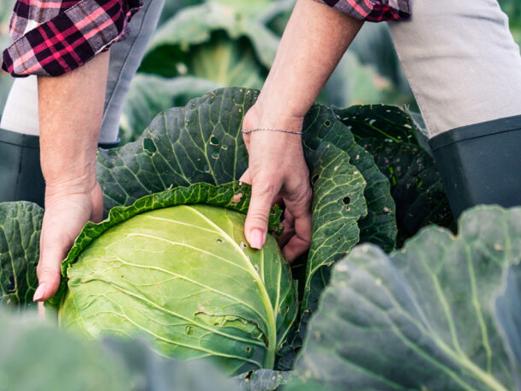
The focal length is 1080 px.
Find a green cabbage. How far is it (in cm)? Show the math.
Location: (182, 280)
Edge pixels: (68, 258), (295, 303)
Apparent size = sqrt((295 - 68)**2 + (303 - 258)**2) = 231 px
True size ~ 23.0 cm
Depth = focal length * true size / apparent size = 1080 * 23.0 / 231 = 107.5 cm
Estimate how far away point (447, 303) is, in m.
0.790
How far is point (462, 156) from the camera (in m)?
1.054
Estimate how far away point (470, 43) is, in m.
1.026
